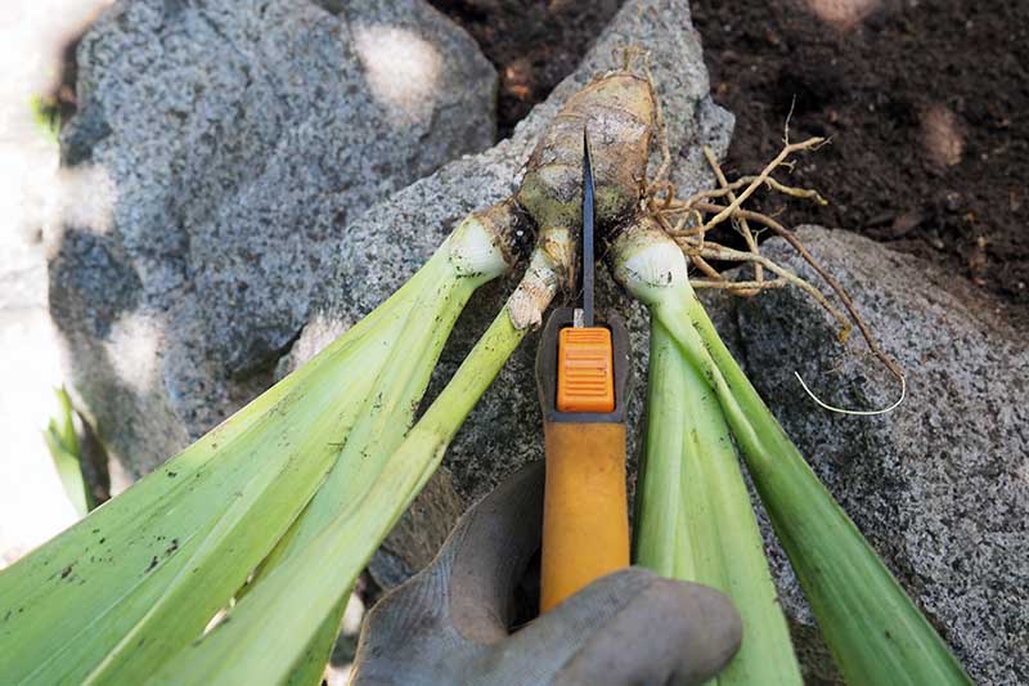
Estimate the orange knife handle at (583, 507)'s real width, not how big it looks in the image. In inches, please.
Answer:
0.8 inches, roughly.
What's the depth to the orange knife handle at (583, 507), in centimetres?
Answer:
31.5 centimetres or so.
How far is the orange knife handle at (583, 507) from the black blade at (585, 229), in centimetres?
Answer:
The distance is about 7.8 centimetres.
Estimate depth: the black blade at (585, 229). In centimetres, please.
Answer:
Roughly 34.2 centimetres from the viewpoint.
